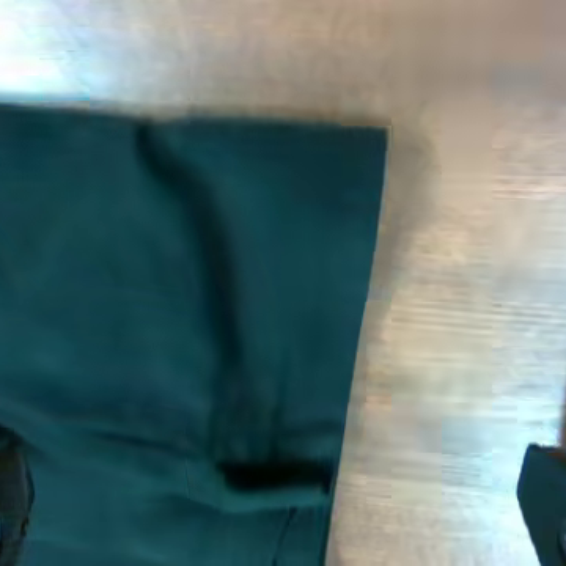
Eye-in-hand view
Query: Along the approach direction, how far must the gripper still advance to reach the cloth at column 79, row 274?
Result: 8.7 centimetres
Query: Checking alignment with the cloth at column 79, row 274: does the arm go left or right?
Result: left
